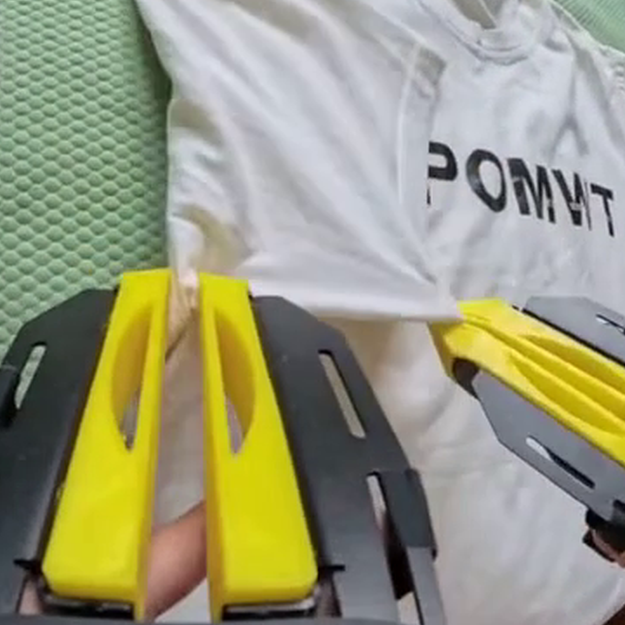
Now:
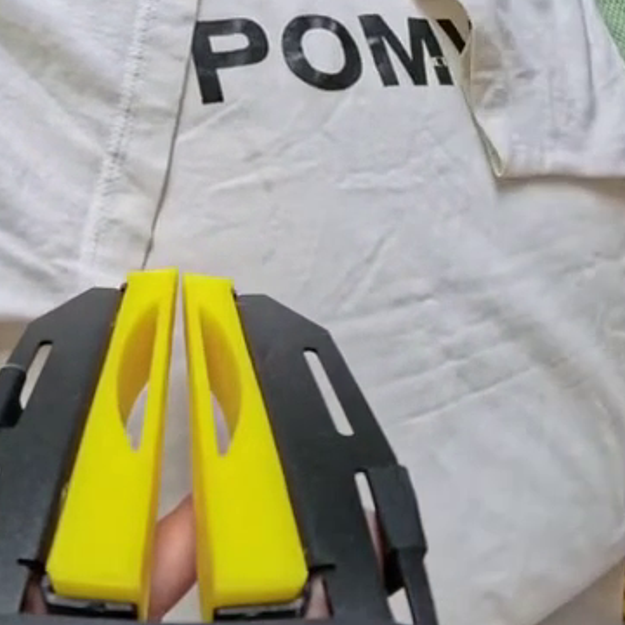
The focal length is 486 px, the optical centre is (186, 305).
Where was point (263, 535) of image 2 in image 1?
moved
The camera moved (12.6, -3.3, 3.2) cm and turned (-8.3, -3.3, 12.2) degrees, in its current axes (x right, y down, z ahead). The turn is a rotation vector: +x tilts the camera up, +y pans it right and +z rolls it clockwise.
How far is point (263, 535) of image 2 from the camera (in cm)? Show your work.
Match in image 1: it moved, so can't triangulate
Estimated depth ≈ 6.8 cm
